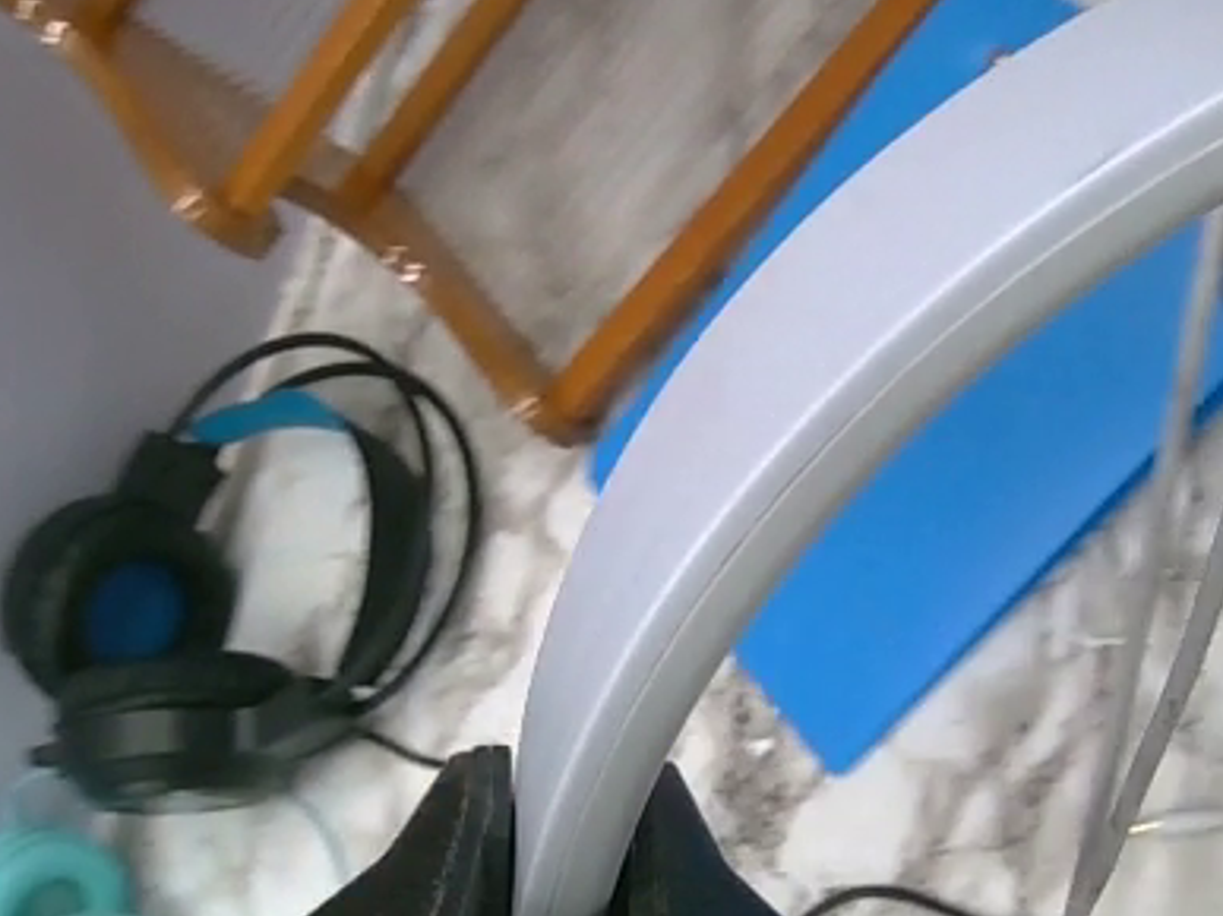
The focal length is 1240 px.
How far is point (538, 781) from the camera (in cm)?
10.4
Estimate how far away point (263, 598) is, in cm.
58.6
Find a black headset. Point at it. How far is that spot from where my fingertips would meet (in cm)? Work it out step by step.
Where the fingertips would meet: pixel (577, 791), depth ≈ 14.9 cm
Black headset: pixel (175, 721), depth ≈ 48.4 cm
Forward = object depth − fingertip depth = 48.4 − 14.9 = 33.5 cm
Right of the fingertips ≈ -17.2 cm
Down from the fingertips ≈ 1.5 cm
Total distance = √(forward² + right² + down²) = √(33.5² + (-17.2)² + 1.5²) = 37.7 cm
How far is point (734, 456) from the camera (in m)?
0.088
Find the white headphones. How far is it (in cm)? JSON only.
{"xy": [1196, 83], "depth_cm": 7.9}
